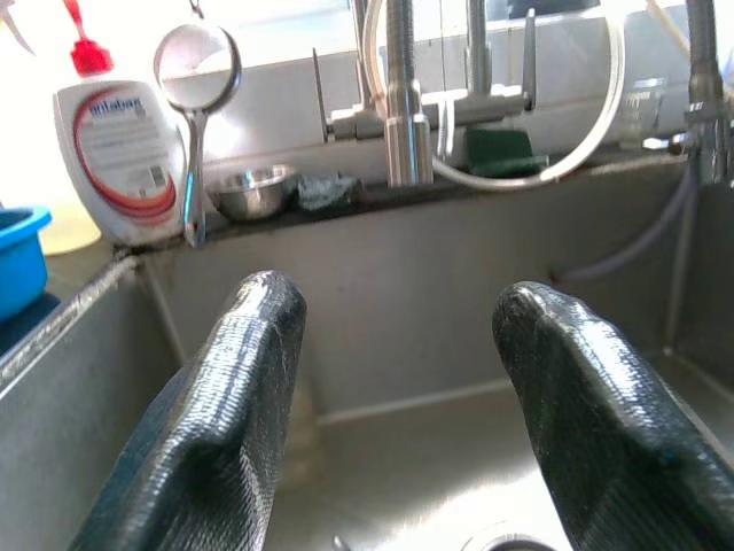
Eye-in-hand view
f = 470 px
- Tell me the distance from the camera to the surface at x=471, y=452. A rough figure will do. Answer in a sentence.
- The range from the camera to the surface at x=471, y=452 is 43 cm.
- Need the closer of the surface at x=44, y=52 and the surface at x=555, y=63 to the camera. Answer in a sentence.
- Of the surface at x=44, y=52 and the surface at x=555, y=63, the one in front from the camera's view is the surface at x=44, y=52.
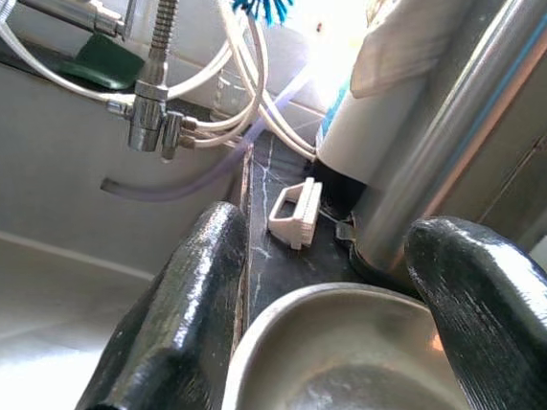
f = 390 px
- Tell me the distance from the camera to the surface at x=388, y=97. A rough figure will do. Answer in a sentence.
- The range from the camera to the surface at x=388, y=97 is 32 cm.
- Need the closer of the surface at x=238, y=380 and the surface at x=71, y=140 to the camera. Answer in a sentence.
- Of the surface at x=238, y=380 and the surface at x=71, y=140, the one in front from the camera's view is the surface at x=238, y=380.
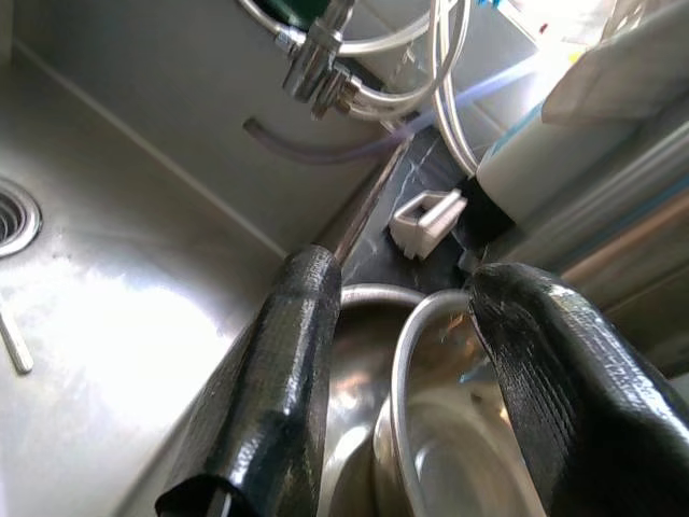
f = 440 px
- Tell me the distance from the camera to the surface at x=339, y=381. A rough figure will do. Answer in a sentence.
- The range from the camera to the surface at x=339, y=381 is 17 cm.
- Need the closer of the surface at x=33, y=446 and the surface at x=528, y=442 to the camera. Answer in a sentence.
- Of the surface at x=33, y=446 and the surface at x=528, y=442, the one in front from the camera's view is the surface at x=528, y=442.
